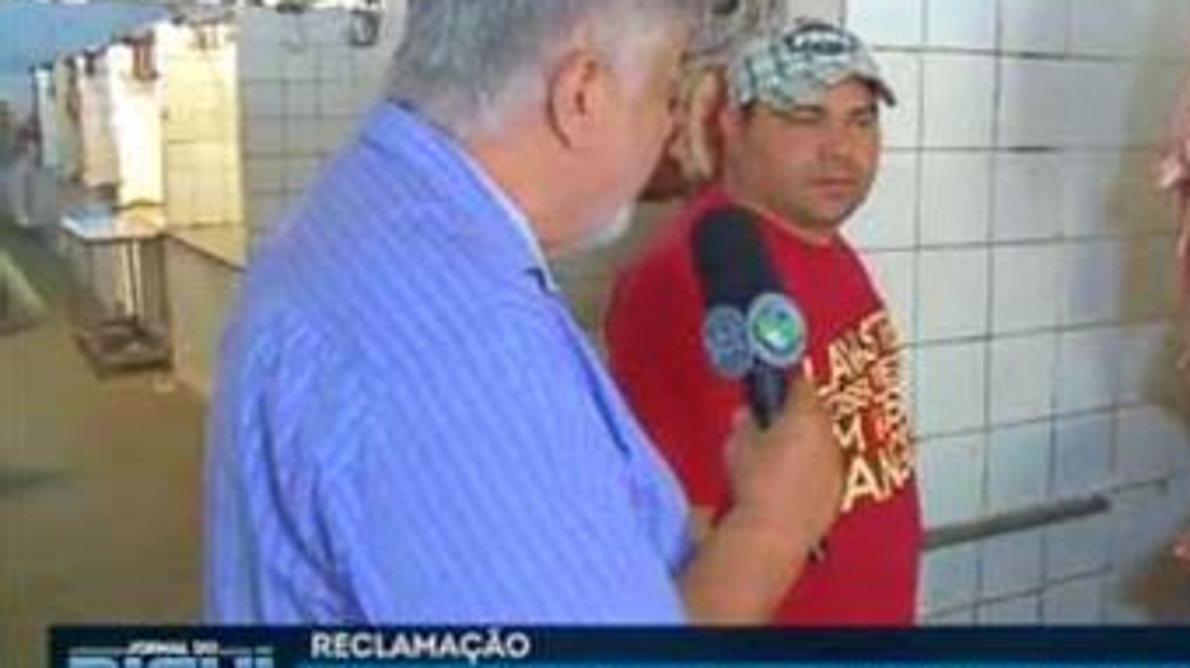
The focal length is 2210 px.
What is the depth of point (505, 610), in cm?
157.1
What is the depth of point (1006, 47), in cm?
169.8
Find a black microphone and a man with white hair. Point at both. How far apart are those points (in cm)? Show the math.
Black microphone: at (747, 313), depth ~ 162.2 cm
Man with white hair: at (481, 340), depth ~ 148.9 cm
Gap across the image ~ 17.5 cm
Depth gap = 162.2 - 148.9 = 13.3 cm
Total distance = sqrt(gap across the image**2 + depth gap**2) = sqrt(17.5**2 + 13.3**2) = 22.0 cm
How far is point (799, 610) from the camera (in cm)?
165.1
